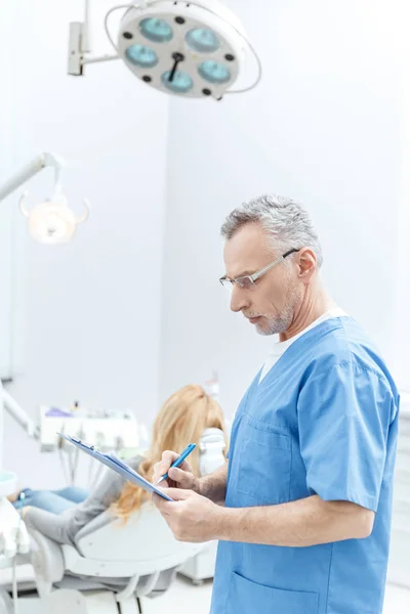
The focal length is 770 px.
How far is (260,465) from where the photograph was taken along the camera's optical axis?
124cm

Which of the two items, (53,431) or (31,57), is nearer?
(53,431)

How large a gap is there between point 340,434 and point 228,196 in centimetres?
269

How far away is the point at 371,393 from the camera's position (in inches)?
45.3

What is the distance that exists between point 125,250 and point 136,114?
0.70 m

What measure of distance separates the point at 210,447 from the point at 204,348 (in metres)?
1.65

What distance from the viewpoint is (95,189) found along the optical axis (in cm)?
382

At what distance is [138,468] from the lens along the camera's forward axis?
7.32ft

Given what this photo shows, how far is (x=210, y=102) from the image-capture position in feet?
12.6

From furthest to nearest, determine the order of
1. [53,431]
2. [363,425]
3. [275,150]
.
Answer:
[275,150], [53,431], [363,425]

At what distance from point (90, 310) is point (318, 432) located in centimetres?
282

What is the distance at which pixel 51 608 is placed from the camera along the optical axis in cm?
248

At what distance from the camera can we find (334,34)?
10.5 ft

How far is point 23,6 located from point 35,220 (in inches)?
53.4

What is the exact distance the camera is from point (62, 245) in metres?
3.72

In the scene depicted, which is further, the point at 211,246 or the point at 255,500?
the point at 211,246

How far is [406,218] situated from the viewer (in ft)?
9.70

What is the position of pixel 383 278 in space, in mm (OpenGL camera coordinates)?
(698, 110, -3016)

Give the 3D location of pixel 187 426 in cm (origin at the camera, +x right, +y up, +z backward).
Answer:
(-5, -33, -216)

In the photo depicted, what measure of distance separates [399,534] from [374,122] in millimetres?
1598

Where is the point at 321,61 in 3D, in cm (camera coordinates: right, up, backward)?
(49, 103, -326)

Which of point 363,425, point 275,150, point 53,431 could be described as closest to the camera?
point 363,425

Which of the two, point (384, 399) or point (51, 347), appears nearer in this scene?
point (384, 399)
